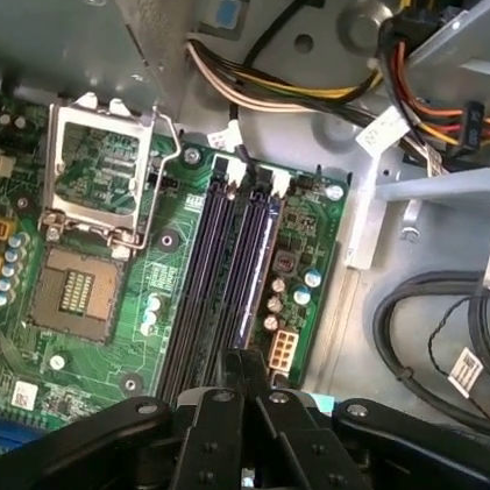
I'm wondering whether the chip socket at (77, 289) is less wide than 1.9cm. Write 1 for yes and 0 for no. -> 0
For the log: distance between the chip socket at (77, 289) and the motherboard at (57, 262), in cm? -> 1.6cm
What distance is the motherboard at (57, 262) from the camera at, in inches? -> 8.9in
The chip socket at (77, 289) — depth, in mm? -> 228mm
